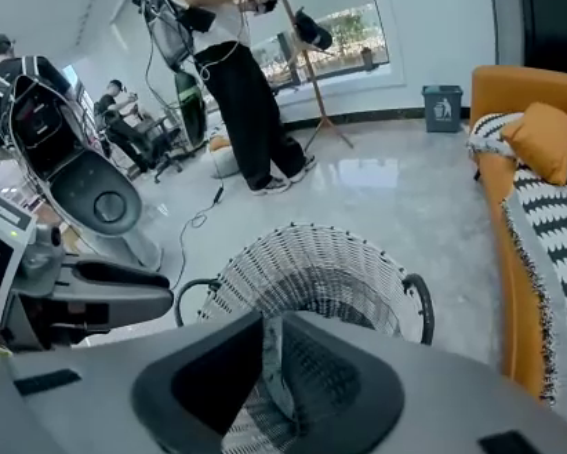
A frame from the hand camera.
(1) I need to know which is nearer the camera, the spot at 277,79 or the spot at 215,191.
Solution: the spot at 215,191
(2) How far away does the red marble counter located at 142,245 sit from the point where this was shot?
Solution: I can't tell, because I don't see any red marble counter.
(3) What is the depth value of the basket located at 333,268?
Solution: I'd estimate 19.8 inches.
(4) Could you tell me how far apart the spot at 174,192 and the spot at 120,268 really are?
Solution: The distance is about 80.1 inches.
